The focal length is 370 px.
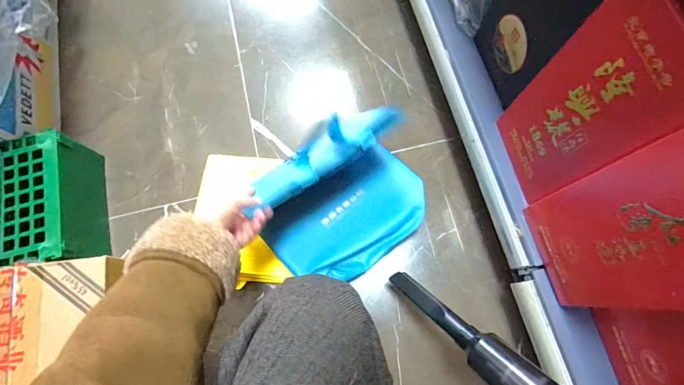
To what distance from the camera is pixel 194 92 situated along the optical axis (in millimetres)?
760

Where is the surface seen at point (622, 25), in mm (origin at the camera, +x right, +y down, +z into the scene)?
(259, -154, 338)

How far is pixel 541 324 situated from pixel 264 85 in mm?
644

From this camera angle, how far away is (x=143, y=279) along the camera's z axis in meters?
0.348

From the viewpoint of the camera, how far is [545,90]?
18.03 inches

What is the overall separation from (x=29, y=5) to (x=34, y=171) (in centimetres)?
29.2

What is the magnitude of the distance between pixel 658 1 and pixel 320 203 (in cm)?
48.3

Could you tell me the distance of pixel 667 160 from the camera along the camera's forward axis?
0.303 meters

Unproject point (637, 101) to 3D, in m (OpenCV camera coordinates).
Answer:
(0.276, -0.086, 0.343)

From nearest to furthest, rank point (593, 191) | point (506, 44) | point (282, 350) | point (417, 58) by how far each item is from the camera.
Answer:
point (282, 350) < point (593, 191) < point (506, 44) < point (417, 58)

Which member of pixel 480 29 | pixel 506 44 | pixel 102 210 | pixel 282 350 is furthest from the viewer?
pixel 102 210

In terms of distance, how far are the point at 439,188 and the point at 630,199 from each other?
0.352m

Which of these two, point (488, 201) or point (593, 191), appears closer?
point (593, 191)

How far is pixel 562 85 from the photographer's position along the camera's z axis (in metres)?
0.428

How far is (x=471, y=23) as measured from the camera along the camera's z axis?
612 mm

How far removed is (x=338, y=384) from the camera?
0.337 meters

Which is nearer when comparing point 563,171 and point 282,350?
point 282,350

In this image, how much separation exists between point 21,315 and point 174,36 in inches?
24.45

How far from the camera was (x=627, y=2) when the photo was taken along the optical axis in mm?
329

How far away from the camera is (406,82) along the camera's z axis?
750mm

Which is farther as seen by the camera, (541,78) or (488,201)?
(488,201)

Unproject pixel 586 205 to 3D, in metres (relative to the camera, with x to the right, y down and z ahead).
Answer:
(0.271, 0.015, 0.407)

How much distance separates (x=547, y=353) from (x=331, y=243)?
351mm
